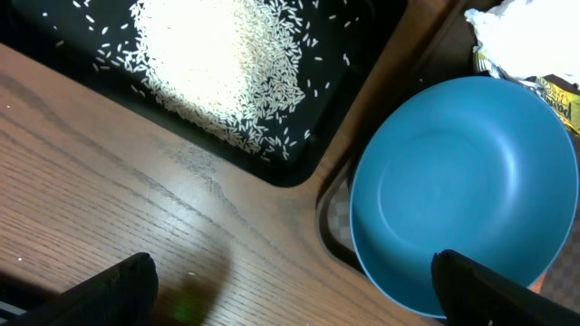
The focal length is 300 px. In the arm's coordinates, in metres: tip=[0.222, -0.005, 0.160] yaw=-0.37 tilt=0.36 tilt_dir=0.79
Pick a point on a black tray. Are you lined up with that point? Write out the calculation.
Black tray: pixel (29, 34)
Spot straight below the gripper: (265, 185)
Error right in the image ≈ -0.175 m
Error up in the image ≈ 0.111 m
Image right, in the arm's axes = (cos(yaw), sin(yaw)) = (cos(-0.37), sin(-0.37)) = (0.932, -0.362)
Image up, in the arm's axes = (-sin(yaw), cos(yaw)) = (0.362, 0.932)
Move = error right × image right + error up × image up = -0.175 × (0.932, -0.362) + 0.111 × (0.362, 0.932) = (-0.123, 0.167) m
Goal = tip + move = (0.222, -0.005) + (-0.123, 0.167) = (0.099, 0.162) m
Distance to move = √((-0.123)² + 0.167²) = 0.207 m
Lined up (within 0.02 m)? 0.207 ≥ 0.02, so no
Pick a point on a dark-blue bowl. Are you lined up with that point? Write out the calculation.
Dark-blue bowl: pixel (466, 184)
Spot straight below the gripper: (265, 185)
Error right in the image ≈ 0.195 m
Error up in the image ≈ -0.009 m
Image right, in the arm's axes = (cos(yaw), sin(yaw)) = (cos(-0.37), sin(-0.37)) = (0.932, -0.362)
Image up, in the arm's axes = (-sin(yaw), cos(yaw)) = (0.362, 0.932)
Move = error right × image right + error up × image up = 0.195 × (0.932, -0.362) + (-0.009) × (0.362, 0.932) = (0.178, -0.079) m
Goal = tip + move = (0.222, -0.005) + (0.178, -0.079) = (0.400, -0.084) m
Distance to move = √(0.178² + (-0.079)²) = 0.195 m
Lined up (within 0.02 m)? 0.195 ≥ 0.02, so no
